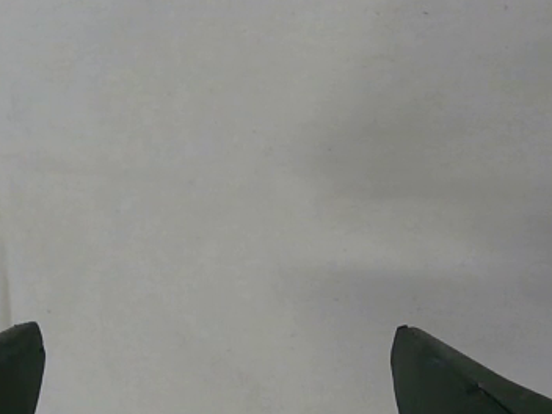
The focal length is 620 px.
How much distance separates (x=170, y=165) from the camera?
0.787 feet

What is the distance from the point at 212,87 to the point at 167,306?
3.57 inches

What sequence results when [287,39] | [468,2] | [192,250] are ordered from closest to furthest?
[468,2]
[287,39]
[192,250]

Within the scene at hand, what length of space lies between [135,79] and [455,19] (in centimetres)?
11.7

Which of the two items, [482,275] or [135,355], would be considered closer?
[482,275]

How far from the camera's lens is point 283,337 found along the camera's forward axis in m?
0.23

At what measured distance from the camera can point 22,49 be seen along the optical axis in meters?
0.26

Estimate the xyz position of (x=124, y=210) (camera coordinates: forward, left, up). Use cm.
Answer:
(25.1, 6.2, -0.2)

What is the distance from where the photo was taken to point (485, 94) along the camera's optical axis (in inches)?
7.70

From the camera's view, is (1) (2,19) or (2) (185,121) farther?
(1) (2,19)

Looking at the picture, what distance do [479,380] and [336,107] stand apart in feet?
0.41

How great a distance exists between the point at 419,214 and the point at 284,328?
0.221ft

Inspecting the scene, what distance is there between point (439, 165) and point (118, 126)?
124 mm

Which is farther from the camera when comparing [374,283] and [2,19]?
[2,19]

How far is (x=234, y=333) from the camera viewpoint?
0.24m

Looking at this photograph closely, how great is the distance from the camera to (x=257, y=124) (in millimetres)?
224

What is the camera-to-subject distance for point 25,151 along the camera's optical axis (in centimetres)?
26.5

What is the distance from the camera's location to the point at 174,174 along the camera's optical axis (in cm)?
24.0

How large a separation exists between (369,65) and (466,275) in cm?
7.6

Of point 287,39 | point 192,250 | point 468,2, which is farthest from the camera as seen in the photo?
point 192,250

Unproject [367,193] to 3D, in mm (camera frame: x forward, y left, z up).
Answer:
(214, -31, 4)

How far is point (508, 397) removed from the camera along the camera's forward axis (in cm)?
9.7

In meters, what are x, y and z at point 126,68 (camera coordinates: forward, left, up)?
(0.240, 0.058, 0.053)
